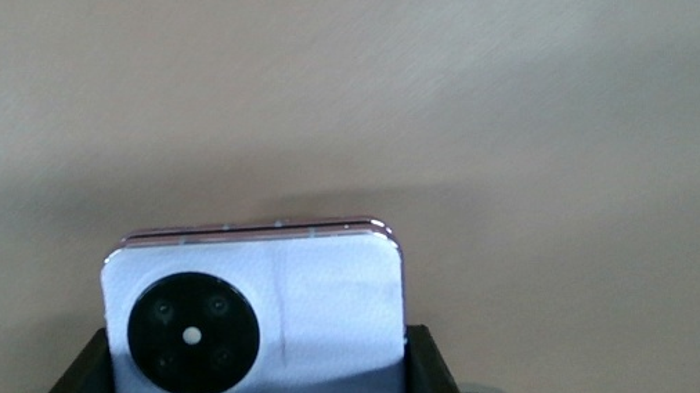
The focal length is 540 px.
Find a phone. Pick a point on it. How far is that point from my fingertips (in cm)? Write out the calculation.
Where the fingertips would meet: pixel (264, 341), depth ~ 16.4 cm
Phone: pixel (258, 334), depth ~ 12.8 cm
Ahead = object depth - fingertip depth = 12.8 - 16.4 = -3.6 cm
Right of the fingertips ~ 0.1 cm
Down from the fingertips ~ -1.5 cm
Total distance = sqrt(ahead**2 + right**2 + down**2) = sqrt((-3.6)**2 + 0.1**2 + (-1.5)**2) = 3.9 cm
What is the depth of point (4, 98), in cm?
19.0
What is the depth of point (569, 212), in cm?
18.9
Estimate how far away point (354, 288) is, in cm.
12.8
